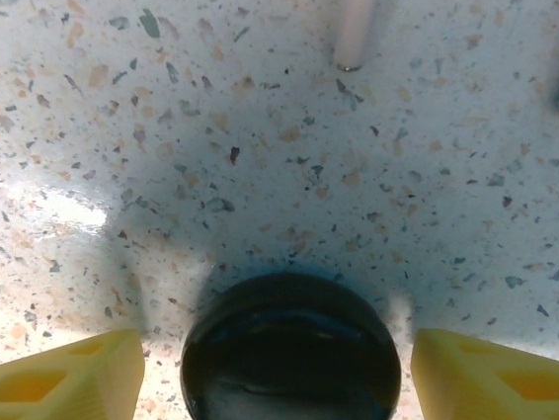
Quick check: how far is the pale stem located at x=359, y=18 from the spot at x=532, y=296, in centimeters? 7.6 cm or so.
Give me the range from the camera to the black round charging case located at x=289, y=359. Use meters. Depth: 0.078 m.
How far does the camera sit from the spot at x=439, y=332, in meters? Maybe 0.086 m.
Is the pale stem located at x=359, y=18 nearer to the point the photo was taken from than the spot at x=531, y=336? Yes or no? Yes.
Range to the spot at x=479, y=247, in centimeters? I'd estimate 8.8 cm.
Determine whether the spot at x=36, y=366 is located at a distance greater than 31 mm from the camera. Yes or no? Yes.
